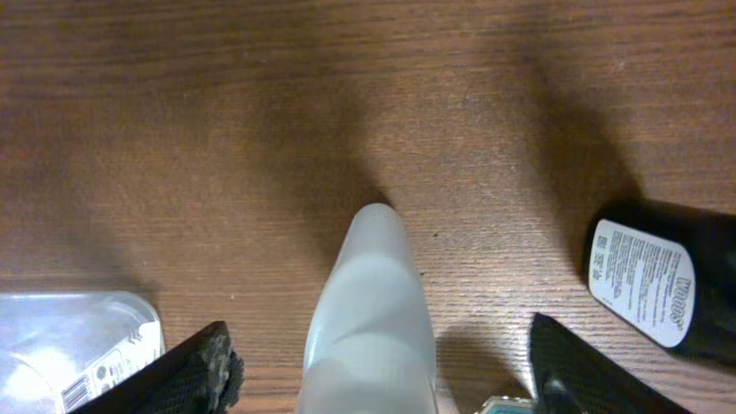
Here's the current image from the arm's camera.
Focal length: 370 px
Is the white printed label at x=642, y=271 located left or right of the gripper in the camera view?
right
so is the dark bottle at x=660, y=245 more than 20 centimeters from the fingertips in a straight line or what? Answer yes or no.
no
